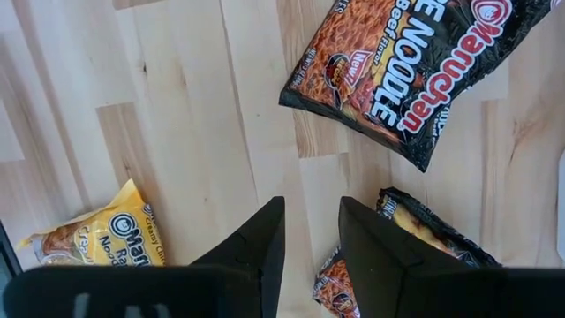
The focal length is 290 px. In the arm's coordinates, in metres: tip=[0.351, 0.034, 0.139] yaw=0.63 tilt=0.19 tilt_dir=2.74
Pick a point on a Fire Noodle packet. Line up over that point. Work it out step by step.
Fire Noodle packet: at (399, 53)
Going straight down, the gripper lands at: (314, 148)
Error right in the image ≈ 0.054 m
Error up in the image ≈ 0.071 m
Image right, in the arm's axes = (cos(yaw), sin(yaw)) = (cos(0.63), sin(0.63)) = (0.808, 0.589)
Image up, in the arm's axes = (-sin(yaw), cos(yaw)) = (-0.589, 0.808)
Move = error right × image right + error up × image up = 0.054 × (0.808, 0.589) + 0.071 × (-0.589, 0.808) = (0.002, 0.089) m
Target = tip + move = (0.351, 0.034) + (0.002, 0.089) = (0.353, 0.123) m
Length of the move = √(0.002² + 0.089²) = 0.089 m
Lined up to begin with (within 0.02 m)? 0.089 ≥ 0.02, so no
